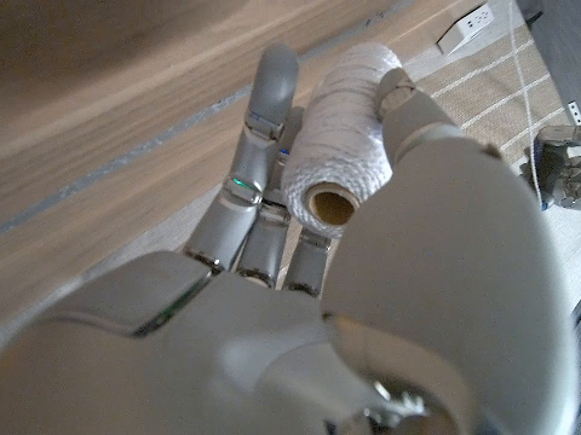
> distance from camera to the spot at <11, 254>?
Close to 31.5 cm.
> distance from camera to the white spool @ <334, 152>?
Close to 10.2 cm.
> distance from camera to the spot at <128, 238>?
Close to 47.6 cm.
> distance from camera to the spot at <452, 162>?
Close to 6.2 cm.
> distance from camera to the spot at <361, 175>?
Close to 10.1 cm.
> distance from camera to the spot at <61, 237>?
Close to 34.5 cm.
